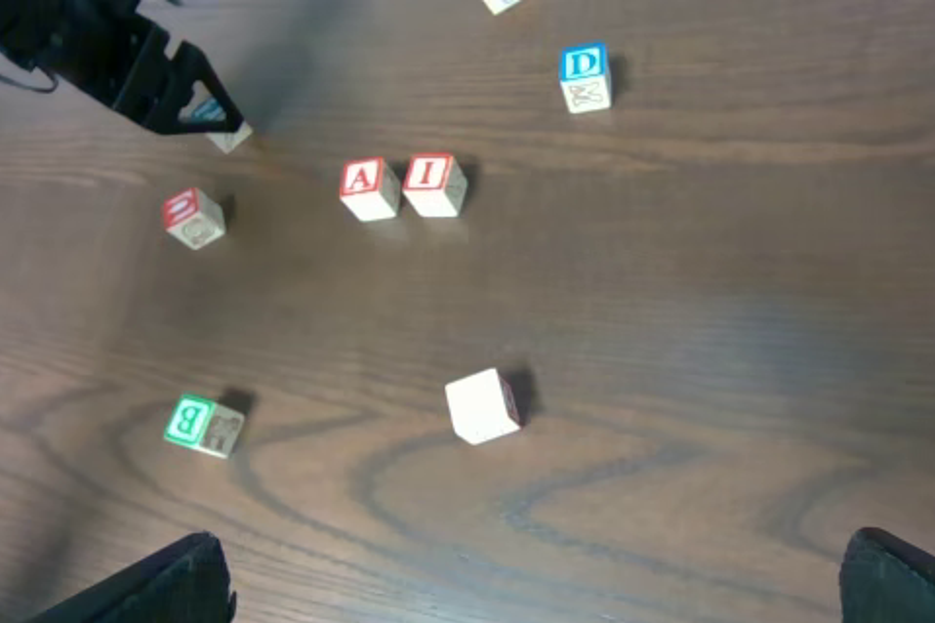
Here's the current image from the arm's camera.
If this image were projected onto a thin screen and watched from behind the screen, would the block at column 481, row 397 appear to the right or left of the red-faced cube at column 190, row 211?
left
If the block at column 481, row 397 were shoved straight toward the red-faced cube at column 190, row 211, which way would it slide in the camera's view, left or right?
left
